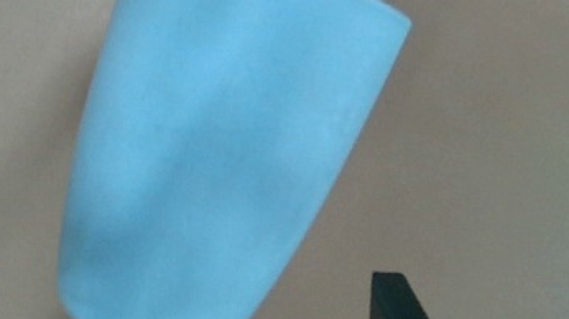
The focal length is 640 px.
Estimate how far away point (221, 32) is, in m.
0.173
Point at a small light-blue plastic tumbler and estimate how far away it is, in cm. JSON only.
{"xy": [244, 66], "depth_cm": 17.4}
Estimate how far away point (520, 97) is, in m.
0.628
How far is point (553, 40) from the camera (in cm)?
65.3
